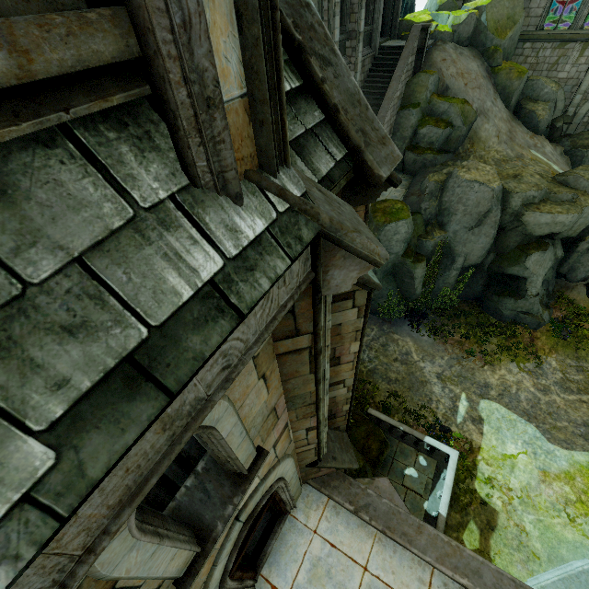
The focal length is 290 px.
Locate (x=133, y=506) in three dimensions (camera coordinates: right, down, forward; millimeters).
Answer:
(-787, 1039, 1442)

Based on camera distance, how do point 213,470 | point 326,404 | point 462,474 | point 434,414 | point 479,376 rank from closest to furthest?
point 213,470, point 326,404, point 462,474, point 434,414, point 479,376

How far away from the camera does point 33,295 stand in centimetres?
107

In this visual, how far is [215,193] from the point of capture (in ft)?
5.32

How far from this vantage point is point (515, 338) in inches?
675

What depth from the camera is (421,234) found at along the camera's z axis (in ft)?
54.7

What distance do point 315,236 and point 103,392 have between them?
1560 mm

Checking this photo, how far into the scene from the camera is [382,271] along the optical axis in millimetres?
17109

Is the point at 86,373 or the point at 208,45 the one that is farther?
the point at 208,45

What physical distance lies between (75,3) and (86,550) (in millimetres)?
2382

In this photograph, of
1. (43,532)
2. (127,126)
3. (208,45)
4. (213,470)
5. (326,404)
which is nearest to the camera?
(43,532)

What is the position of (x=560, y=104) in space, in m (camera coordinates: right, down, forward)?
(19.41, -13.84, 21.45)

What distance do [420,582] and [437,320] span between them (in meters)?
14.4

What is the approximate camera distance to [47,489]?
3.31 feet

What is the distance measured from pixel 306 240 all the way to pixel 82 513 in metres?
1.78

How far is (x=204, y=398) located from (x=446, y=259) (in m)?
18.5

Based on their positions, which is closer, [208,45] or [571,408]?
[208,45]

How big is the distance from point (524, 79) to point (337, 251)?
2586 cm

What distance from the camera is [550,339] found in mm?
16969

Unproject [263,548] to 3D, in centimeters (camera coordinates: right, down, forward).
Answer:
(-72, 596, 690)

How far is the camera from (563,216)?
14.3 meters

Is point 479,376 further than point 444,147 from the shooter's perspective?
No

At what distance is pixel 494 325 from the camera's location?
17.8 meters
